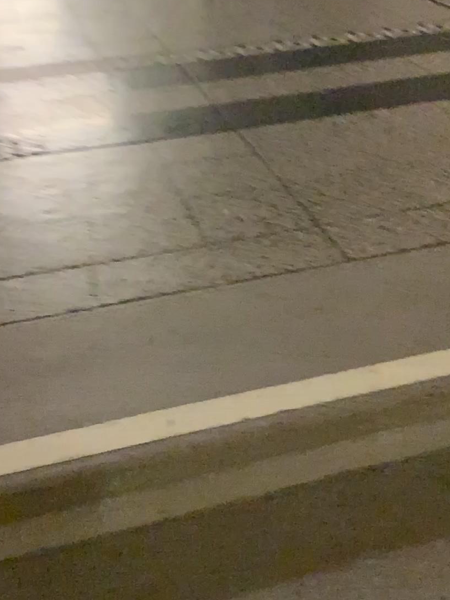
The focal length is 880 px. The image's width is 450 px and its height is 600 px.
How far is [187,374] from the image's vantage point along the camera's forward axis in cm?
116

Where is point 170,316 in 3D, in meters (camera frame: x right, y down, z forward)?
(-0.08, 0.02, 1.30)

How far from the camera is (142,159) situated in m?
1.86

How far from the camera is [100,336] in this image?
1260mm

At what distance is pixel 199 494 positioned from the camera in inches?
45.9

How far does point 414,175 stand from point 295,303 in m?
0.54

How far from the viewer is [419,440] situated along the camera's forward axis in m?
1.22

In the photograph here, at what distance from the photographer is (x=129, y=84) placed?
233 centimetres

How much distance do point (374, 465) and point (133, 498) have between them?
1.08 feet

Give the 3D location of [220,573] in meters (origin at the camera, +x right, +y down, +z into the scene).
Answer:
(0.00, 0.33, 1.07)

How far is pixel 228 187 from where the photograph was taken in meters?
1.70

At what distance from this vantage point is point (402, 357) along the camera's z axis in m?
1.16

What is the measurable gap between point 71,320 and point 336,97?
3.70ft

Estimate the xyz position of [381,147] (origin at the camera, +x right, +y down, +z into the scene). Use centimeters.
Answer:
(34, -33, 185)

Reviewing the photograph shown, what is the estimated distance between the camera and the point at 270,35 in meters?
2.72
